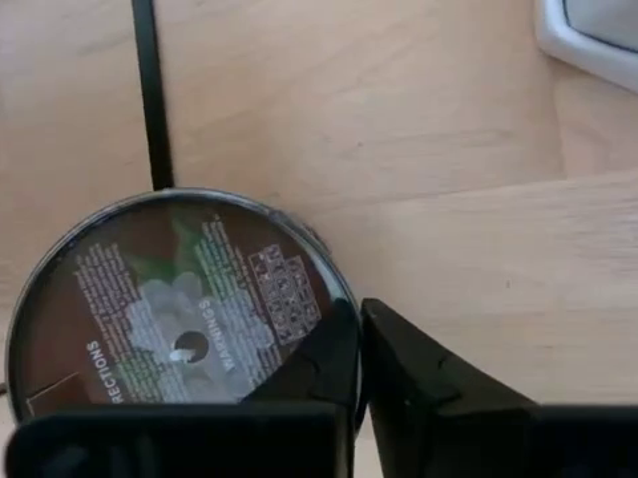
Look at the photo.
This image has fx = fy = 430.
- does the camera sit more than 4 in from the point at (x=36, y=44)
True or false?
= True
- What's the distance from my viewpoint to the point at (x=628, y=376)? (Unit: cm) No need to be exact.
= 15
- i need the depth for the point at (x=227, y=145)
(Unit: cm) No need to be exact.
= 19
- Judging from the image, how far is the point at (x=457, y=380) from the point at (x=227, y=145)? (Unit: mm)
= 159
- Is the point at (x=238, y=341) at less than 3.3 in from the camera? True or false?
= False
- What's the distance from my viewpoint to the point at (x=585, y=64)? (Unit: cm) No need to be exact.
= 14
